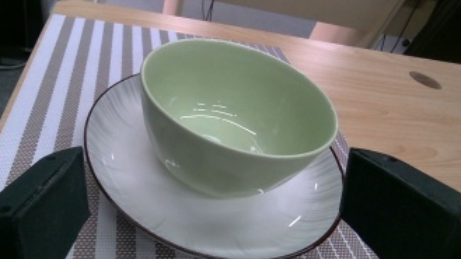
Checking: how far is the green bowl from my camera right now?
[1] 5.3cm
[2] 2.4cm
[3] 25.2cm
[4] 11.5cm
[3]
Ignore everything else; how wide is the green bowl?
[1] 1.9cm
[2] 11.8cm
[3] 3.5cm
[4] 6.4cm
[2]
